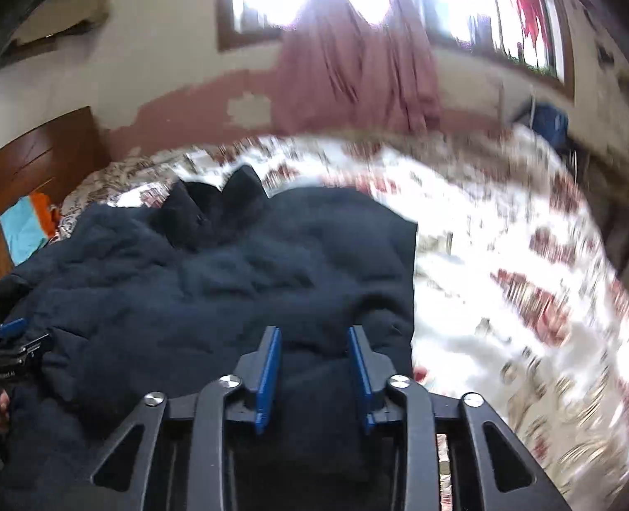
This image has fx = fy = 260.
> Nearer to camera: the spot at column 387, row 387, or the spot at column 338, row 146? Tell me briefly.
It's the spot at column 387, row 387.
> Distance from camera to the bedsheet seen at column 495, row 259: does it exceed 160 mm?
yep
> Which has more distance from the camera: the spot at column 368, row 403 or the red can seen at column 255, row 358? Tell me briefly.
I can't see the red can here.
